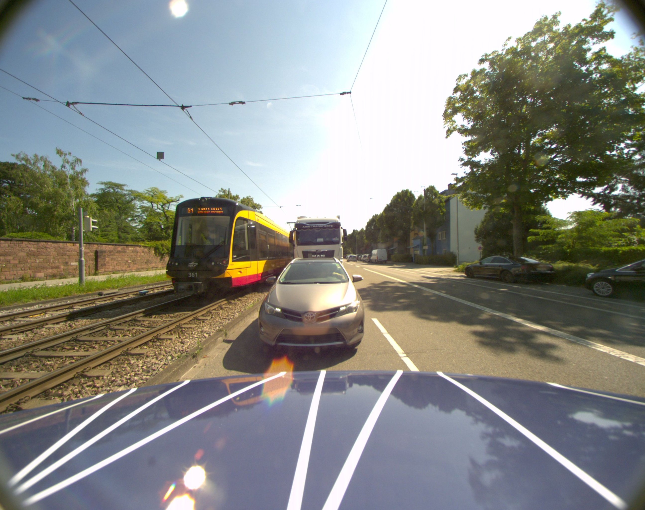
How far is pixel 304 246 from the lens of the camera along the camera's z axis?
10948mm

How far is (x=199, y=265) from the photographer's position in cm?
606

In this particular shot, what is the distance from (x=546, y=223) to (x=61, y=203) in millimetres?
47364

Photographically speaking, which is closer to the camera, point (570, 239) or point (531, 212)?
point (570, 239)

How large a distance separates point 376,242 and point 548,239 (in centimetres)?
4798

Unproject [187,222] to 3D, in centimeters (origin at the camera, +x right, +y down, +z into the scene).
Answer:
(-489, -124, 810)

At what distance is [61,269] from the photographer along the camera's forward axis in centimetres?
1248

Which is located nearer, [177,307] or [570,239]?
[177,307]

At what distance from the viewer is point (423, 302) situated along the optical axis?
740 centimetres

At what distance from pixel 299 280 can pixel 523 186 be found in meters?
15.3

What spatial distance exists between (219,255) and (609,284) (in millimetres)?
13203

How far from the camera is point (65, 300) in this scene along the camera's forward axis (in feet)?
25.2

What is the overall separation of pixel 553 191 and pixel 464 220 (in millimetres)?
18212

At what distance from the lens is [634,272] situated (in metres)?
7.17

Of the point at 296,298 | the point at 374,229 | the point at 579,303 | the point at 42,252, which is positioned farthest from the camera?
the point at 374,229

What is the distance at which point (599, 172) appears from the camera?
12.2 meters

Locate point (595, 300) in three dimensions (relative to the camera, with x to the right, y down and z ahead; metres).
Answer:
(9.73, 1.56, 8.12)

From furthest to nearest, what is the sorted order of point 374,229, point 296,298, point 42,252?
1. point 374,229
2. point 42,252
3. point 296,298

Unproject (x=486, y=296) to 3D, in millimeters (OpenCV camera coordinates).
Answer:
(6060, 1452, 8438)

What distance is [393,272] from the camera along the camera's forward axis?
19.7 m

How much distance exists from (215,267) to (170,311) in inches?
90.6

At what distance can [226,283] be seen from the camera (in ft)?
22.1

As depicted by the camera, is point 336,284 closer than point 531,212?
Yes
